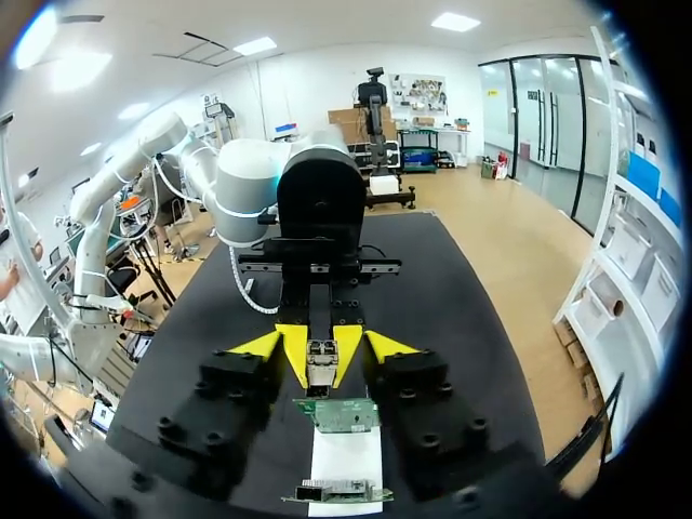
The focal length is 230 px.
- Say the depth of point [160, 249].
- 244.5 centimeters from the camera.
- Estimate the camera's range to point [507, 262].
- Estimated at 140.0 centimeters.
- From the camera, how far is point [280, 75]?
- 291.6 centimeters or so.
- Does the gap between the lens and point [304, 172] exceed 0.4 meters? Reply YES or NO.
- NO.
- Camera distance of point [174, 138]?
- Estimated at 41.8 centimeters.
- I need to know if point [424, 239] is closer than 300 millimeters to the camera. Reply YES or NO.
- NO.
